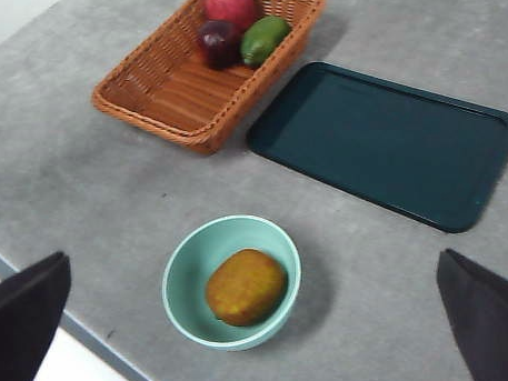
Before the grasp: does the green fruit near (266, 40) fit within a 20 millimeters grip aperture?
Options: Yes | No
No
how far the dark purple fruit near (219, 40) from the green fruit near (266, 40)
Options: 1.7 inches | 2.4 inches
2.4 inches
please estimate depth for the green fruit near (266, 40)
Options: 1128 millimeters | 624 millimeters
624 millimeters
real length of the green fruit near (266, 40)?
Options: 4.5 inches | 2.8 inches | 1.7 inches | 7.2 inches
2.8 inches
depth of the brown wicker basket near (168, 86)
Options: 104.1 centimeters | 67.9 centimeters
67.9 centimeters
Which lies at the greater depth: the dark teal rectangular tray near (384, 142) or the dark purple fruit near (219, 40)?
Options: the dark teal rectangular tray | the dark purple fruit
the dark purple fruit
